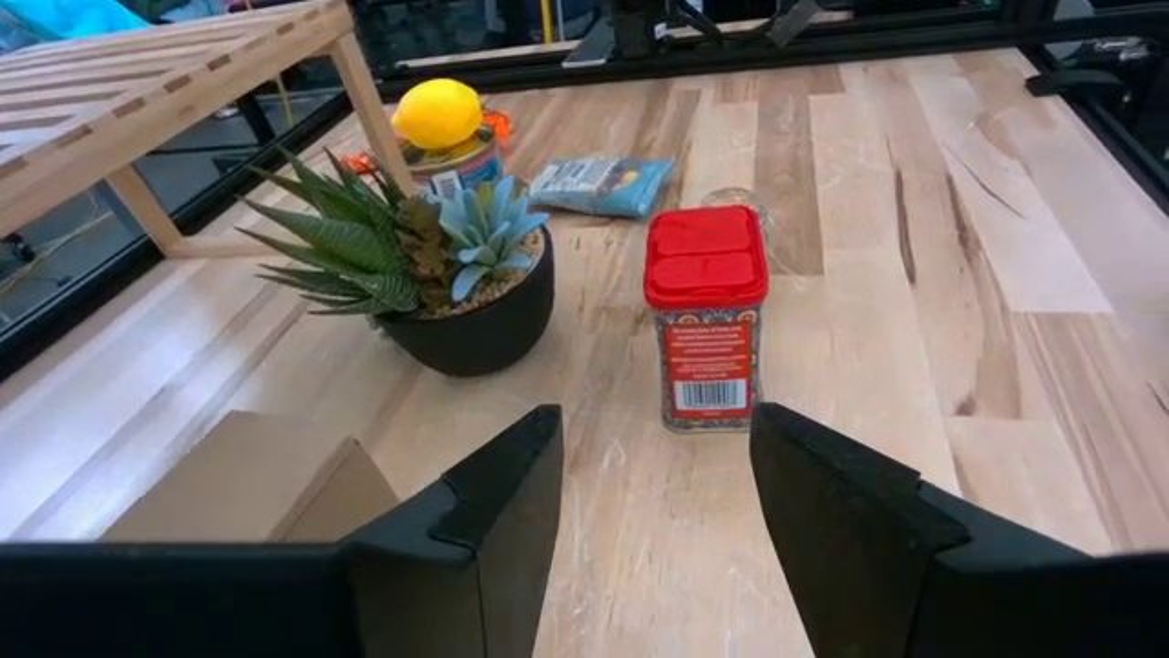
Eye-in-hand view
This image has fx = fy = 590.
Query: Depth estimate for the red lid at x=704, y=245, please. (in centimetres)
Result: Around 24.5 cm.
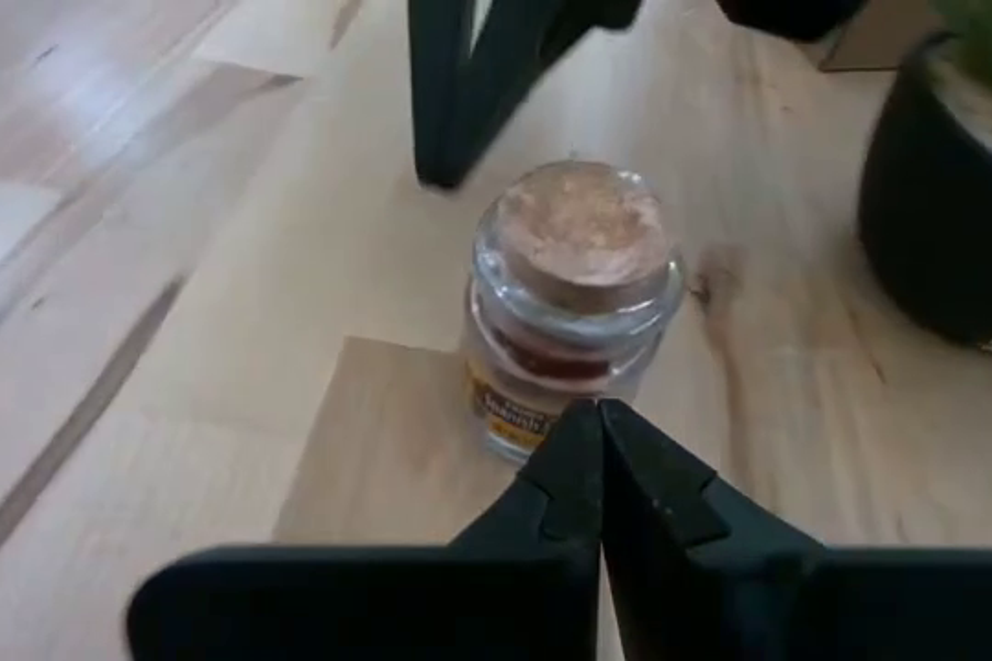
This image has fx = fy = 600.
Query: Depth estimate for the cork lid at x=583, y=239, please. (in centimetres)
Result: Around 10.5 cm.
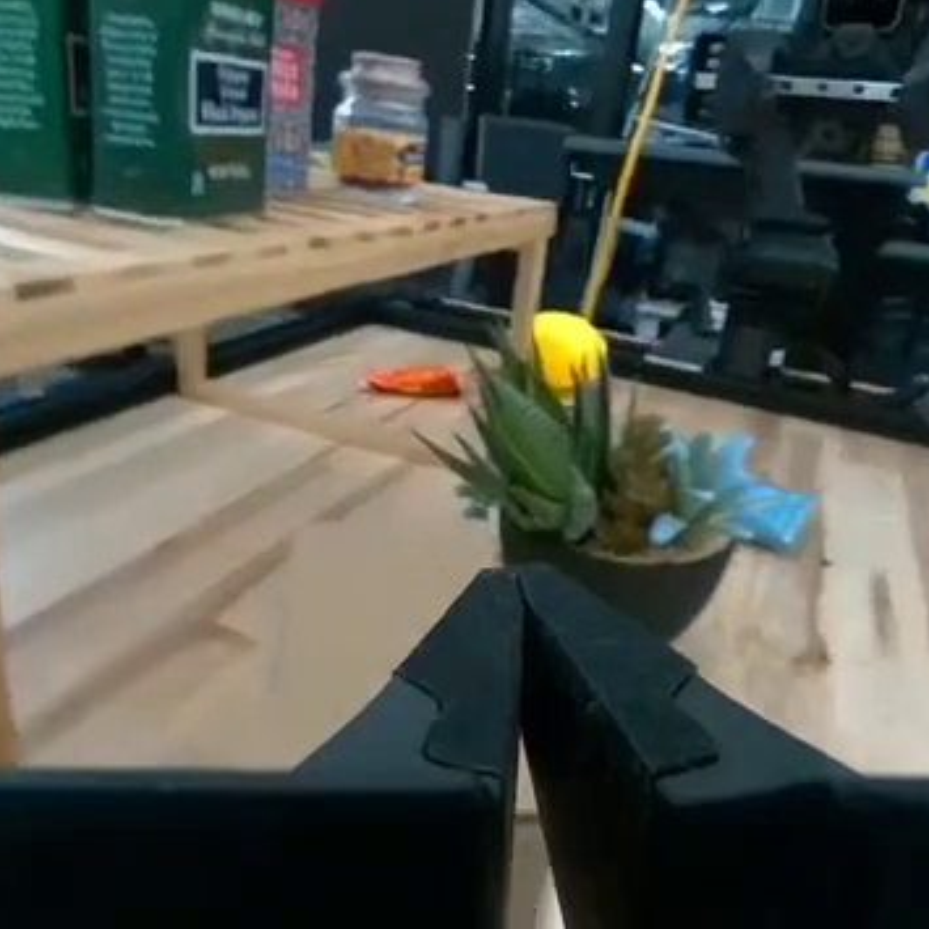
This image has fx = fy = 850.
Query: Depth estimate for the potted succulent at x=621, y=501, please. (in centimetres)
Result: Around 32.9 cm.
